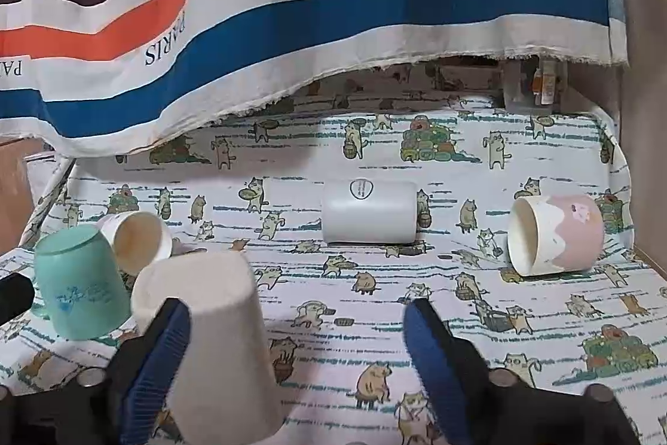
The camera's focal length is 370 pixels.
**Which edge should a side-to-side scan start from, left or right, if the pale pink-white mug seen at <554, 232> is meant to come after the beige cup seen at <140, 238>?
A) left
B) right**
A)

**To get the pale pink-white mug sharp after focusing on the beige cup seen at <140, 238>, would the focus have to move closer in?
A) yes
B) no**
A)

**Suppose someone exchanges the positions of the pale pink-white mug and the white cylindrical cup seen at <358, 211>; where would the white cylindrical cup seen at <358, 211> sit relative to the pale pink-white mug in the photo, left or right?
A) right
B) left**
A)

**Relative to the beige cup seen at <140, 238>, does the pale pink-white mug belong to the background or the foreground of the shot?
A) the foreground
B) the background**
A)

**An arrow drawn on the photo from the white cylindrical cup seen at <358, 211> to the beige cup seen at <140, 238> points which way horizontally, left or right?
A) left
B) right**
A)

